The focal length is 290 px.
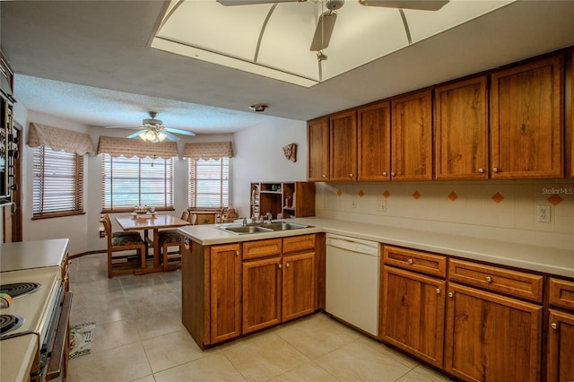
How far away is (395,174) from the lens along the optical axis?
261 centimetres

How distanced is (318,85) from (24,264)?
2298 mm

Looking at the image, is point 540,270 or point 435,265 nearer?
point 540,270

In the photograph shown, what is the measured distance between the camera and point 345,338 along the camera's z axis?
8.22ft

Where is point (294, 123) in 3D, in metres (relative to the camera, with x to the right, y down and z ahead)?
(0.11, -1.01, 4.26)

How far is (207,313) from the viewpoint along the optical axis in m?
2.29

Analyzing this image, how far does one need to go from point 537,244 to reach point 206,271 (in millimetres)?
2447

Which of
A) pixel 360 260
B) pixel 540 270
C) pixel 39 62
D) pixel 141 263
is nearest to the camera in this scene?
pixel 540 270

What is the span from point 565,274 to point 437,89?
151cm

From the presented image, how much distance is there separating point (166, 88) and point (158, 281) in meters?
2.83

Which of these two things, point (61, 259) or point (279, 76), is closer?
point (61, 259)

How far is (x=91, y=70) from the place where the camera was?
2043 millimetres

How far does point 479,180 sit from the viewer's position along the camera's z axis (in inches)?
86.6

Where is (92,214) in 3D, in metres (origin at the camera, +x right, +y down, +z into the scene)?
(-3.77, 0.46, 5.54)

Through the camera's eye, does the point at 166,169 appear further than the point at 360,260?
Yes

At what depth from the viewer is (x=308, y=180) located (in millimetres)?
3572

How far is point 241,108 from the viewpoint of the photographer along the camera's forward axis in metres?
3.04

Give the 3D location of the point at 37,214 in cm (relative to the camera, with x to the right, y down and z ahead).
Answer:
(-405, 38, 462)

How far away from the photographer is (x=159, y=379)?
1.96m

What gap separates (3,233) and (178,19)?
345 cm

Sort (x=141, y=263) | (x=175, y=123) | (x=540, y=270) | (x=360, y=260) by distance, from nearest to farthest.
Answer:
(x=540, y=270) < (x=360, y=260) < (x=141, y=263) < (x=175, y=123)

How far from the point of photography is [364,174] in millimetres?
2883

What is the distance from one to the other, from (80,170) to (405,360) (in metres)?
6.00
